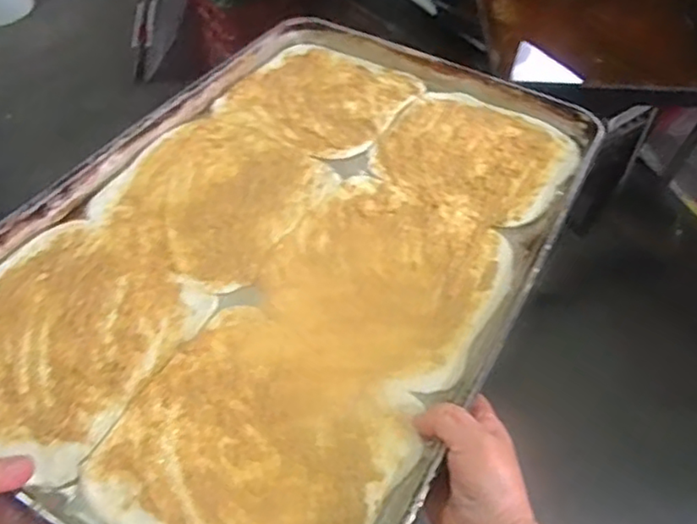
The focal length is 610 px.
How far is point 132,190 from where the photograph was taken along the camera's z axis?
57.3 cm

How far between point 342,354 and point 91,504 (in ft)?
0.645

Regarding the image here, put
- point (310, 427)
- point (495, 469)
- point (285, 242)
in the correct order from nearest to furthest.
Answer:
point (495, 469)
point (310, 427)
point (285, 242)

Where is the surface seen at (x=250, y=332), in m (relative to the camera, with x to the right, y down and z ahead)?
(-0.077, 0.055, 0.474)

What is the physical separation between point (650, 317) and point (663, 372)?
15.4 cm

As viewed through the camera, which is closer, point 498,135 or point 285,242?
point 285,242

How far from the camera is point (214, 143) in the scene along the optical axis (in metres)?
0.631

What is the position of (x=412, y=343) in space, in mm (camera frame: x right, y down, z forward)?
(50, 64, 472)

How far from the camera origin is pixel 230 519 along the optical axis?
377 mm

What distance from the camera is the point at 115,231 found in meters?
0.538

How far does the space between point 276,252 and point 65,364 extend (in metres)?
0.186

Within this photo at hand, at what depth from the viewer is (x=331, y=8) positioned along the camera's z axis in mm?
1654

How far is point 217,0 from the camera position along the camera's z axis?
73.74 inches

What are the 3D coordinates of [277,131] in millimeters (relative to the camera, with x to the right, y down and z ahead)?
(-75, -137, 640)

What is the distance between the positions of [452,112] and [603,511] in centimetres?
121.5

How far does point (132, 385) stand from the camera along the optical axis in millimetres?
431

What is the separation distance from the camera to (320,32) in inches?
30.16

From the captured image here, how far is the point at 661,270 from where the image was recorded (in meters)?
1.674

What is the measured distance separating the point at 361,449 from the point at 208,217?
0.848 feet

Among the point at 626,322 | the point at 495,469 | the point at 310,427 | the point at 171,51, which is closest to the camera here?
the point at 495,469

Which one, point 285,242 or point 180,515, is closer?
point 180,515

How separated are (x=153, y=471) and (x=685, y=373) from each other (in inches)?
60.24
